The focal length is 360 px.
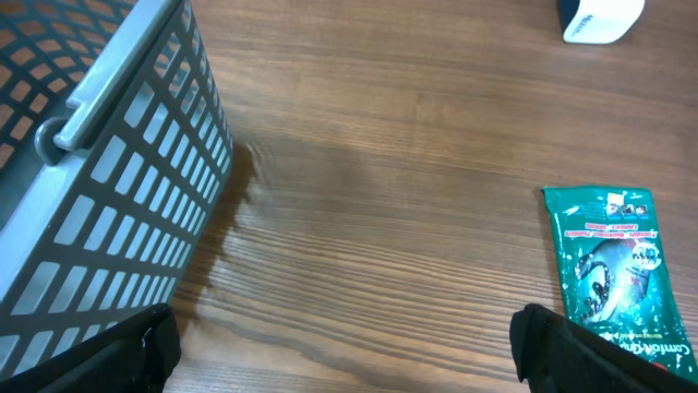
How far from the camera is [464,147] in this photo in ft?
1.540

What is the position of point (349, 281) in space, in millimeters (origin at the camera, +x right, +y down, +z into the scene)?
(-1, 98, 413)

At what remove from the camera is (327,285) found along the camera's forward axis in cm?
41.1

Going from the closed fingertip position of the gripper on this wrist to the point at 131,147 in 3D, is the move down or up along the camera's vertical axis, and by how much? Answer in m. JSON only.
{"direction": "up", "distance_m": 0.063}

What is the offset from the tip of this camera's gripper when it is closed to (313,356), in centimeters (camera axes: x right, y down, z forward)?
(-3.9, 14.1, 29.3)

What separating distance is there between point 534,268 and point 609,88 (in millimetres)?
296

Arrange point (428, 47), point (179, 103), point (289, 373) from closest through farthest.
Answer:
point (179, 103) < point (289, 373) < point (428, 47)

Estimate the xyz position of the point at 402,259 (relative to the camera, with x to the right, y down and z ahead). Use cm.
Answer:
(6.3, 7.4, 42.2)

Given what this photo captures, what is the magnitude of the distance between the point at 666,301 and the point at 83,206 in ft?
1.839

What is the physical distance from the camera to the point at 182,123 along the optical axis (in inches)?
10.31

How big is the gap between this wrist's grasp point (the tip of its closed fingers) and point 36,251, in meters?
0.140

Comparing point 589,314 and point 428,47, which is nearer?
point 589,314

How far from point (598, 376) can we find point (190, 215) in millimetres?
341

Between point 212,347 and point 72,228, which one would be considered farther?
point 212,347

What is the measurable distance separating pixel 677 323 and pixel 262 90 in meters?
0.576

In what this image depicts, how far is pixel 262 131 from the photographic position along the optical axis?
18.31 inches

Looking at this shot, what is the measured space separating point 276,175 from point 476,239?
0.853 ft

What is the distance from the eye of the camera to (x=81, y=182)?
0.160 meters

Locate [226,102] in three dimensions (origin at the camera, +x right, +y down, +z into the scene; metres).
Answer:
(-0.167, -0.128, 0.476)

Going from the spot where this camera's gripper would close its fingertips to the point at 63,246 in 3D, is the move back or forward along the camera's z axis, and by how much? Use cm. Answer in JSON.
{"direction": "forward", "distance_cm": 8.1}

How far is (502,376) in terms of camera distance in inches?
15.29

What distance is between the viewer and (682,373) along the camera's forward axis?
0.380 m

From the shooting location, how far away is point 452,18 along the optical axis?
0.534 metres

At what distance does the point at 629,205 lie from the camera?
0.438m

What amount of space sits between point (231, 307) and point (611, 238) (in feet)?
1.499

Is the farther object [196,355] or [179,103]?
[196,355]

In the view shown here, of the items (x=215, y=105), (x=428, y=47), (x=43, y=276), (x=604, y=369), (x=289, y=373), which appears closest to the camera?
(x=604, y=369)
